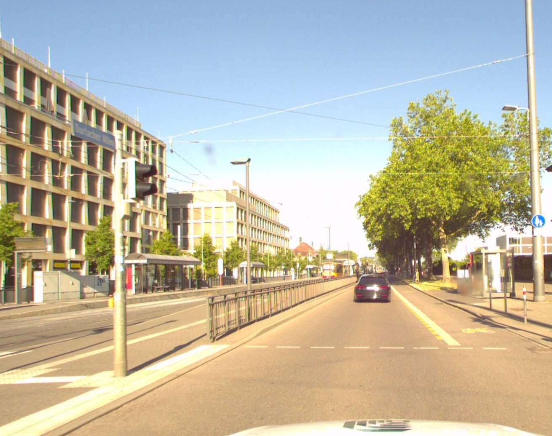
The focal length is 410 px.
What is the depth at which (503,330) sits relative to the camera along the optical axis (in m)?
9.30

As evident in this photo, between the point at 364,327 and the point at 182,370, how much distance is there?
18.2ft

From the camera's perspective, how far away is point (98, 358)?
26.4 ft

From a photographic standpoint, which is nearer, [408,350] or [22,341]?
[408,350]

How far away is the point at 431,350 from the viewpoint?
7.04 metres

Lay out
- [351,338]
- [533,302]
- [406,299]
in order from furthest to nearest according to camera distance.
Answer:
1. [406,299]
2. [533,302]
3. [351,338]

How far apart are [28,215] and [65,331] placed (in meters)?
40.7

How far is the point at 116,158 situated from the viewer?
6.70m

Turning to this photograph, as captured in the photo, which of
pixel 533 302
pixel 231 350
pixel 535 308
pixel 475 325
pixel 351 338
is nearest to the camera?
pixel 231 350

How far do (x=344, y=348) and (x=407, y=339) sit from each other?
5.38 feet

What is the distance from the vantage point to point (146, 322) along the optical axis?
1453 centimetres

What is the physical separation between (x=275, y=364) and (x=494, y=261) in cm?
1974

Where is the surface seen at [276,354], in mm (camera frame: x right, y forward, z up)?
(65, 7462, -2472)

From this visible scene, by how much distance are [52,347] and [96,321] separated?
662 centimetres

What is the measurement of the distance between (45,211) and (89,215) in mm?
6935

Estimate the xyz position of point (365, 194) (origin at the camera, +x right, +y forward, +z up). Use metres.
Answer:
(9.12, 40.04, 2.30)

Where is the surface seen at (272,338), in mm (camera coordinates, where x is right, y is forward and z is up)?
(8, 9377, -2709)

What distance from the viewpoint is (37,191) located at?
5141 cm

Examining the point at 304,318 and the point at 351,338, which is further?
the point at 304,318

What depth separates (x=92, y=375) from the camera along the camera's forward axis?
665cm

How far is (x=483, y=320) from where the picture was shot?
11325mm

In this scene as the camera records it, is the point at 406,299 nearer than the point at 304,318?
No

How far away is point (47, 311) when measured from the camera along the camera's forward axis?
20.0 m
